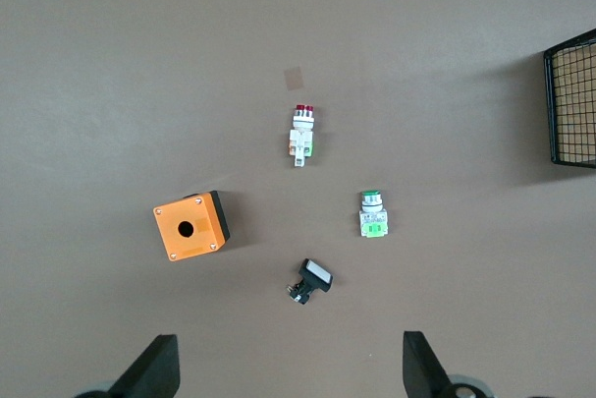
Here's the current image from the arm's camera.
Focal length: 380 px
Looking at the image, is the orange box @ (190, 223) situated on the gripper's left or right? Left, that's it.
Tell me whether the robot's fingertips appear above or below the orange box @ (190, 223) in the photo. The robot's fingertips appear below the orange box @ (190, 223) in the photo.
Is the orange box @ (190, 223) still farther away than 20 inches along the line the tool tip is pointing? No.
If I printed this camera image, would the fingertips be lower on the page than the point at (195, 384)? No.
